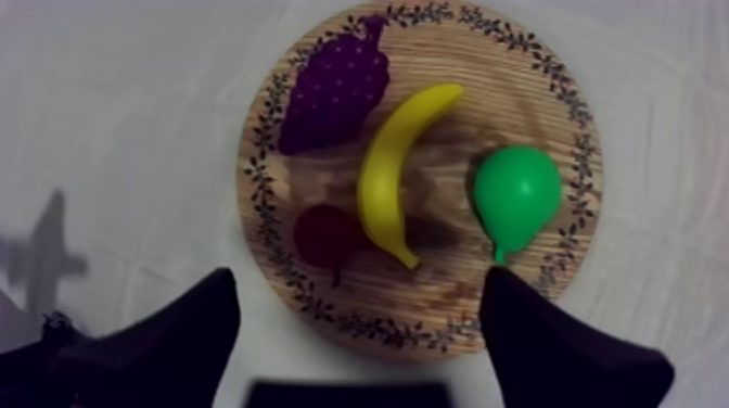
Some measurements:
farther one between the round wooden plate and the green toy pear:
round wooden plate
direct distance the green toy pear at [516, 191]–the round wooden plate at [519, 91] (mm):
101
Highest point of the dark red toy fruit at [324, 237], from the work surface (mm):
39
